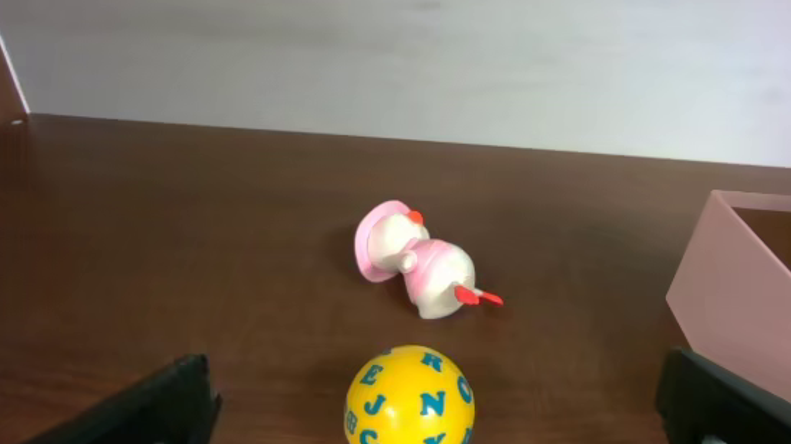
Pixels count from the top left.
remaining fingertip advance to the pink toy (millimetres) = 231
lateral correction for the yellow ball (millimetres) = left 15
sideways alignment to the pink toy (millimetres) = left 33
vertical error from the gripper's centerline to the yellow ball, wrist view (millimetres) = down 109
